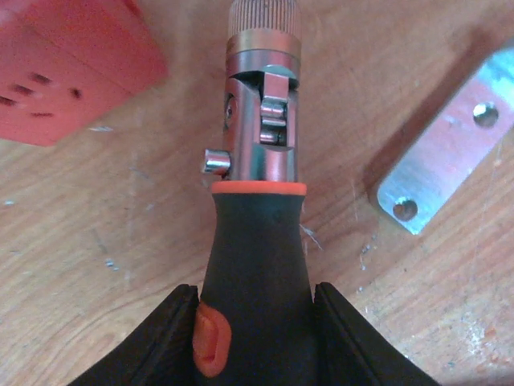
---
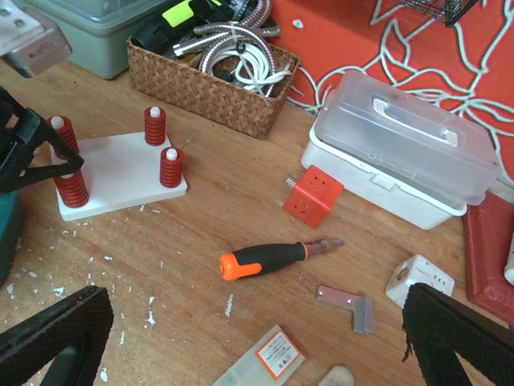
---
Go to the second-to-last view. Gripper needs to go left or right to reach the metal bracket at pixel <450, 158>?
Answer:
Right
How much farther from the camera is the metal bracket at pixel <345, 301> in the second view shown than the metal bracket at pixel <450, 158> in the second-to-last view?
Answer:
30.3 cm
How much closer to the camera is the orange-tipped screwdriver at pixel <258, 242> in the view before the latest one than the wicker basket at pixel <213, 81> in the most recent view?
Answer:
40.9 cm
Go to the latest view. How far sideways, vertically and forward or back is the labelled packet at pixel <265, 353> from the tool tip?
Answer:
Right by 0.8 cm, down by 23.6 cm, forward by 15.1 cm
